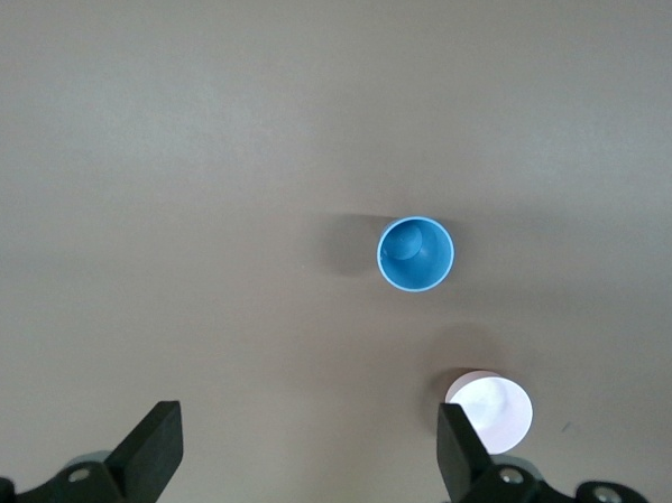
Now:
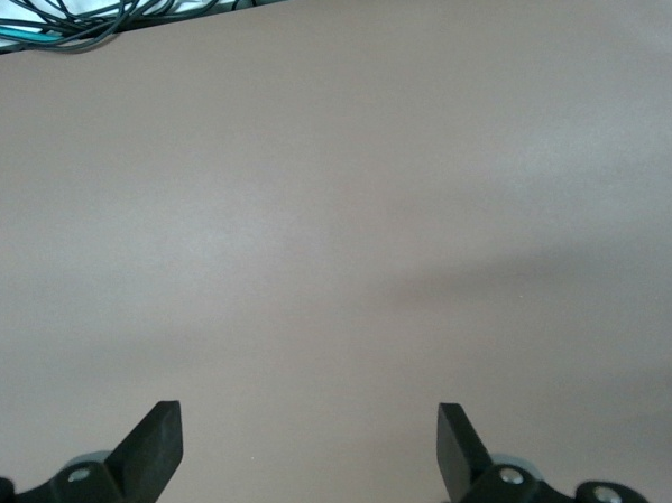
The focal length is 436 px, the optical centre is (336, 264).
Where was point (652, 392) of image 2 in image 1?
[620, 279]
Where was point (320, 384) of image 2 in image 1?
[374, 216]
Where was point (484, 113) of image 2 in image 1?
[567, 20]
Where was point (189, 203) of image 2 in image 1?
[305, 32]
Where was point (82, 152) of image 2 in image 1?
out of view
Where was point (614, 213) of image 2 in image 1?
[639, 131]
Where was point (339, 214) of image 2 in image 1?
[429, 75]
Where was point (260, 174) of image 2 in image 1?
[373, 22]
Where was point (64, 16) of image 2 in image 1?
out of view
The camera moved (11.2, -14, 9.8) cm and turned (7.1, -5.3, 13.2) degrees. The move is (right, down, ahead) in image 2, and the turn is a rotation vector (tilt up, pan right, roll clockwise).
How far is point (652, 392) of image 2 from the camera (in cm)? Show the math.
Match in image 1: (620, 279)
Lens distortion: small
Without the rotation = (620, 279) rotated by (-7.1, 5.3, -13.2) degrees = (684, 261)
Parallax in y = 261 − 392 = -131 px
Pixels from centre = 261 − 264 = -3 px
Depth = (focal length × move down − pixels from centre × move ahead) ÷ parallax = (436 × (-14) − (-3) × 9.8) ÷ (-131) = (-6104 − (-29.4)) ÷ (-131) = -6074.6 ÷ (-131) = 46.4 cm
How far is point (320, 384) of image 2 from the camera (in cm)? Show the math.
Match in image 1: (374, 216)
Lens distortion: small
Without the rotation = (374, 216) rotated by (-7.1, 5.3, -13.2) degrees = (408, 257)
Parallax in y = 257 − 384 = -127 px
Pixels from centre = 257 − 264 = -7 px
Depth = (focal length × move down − pixels from centre × move ahead) ÷ parallax = (436 × (-14) − (-7) × 9.8) ÷ (-127) = (-6104 − (-68.6)) ÷ (-127) = -6035.4 ÷ (-127) = 47.5 cm
